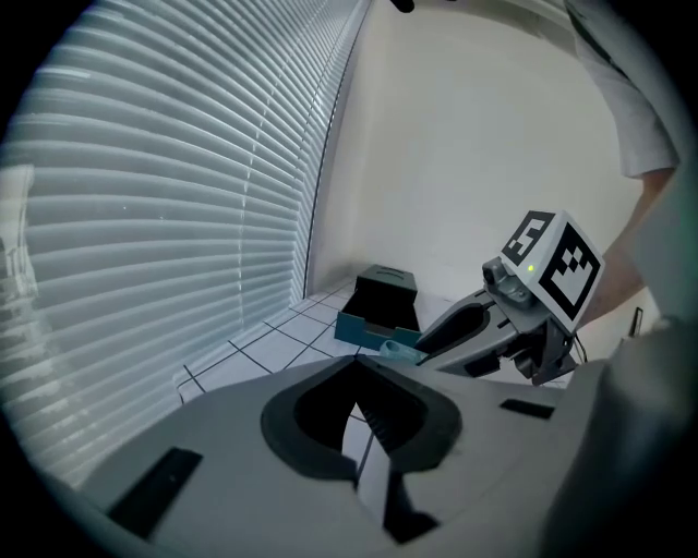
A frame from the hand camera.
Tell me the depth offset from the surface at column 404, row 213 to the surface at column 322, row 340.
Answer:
Roughly -302 mm.
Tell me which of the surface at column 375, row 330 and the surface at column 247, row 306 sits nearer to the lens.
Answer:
The surface at column 247, row 306.
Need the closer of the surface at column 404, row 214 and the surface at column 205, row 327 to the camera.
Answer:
The surface at column 205, row 327.
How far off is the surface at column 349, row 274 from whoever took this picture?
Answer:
Roughly 634 mm.
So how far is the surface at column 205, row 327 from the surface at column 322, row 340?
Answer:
Roughly 177 mm.
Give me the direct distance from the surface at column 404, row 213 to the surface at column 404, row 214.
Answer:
Roughly 4 mm.
